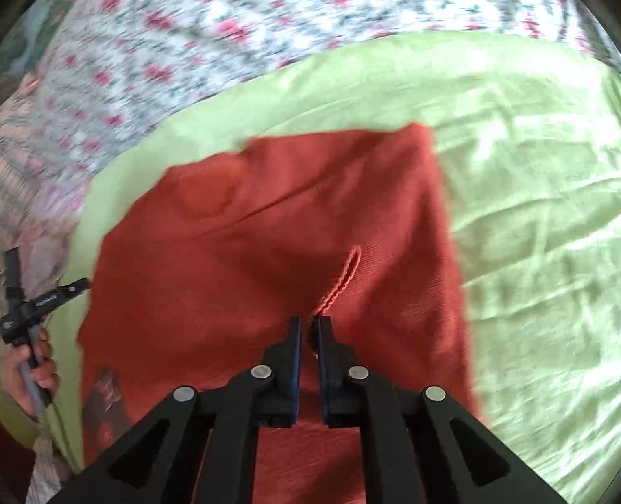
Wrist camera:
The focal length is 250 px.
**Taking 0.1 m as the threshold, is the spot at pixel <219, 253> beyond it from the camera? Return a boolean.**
true

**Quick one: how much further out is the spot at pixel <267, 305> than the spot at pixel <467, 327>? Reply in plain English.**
Roughly 0.049 m farther from the camera.

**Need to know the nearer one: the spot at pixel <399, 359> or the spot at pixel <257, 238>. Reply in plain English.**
The spot at pixel <399, 359> sits closer.

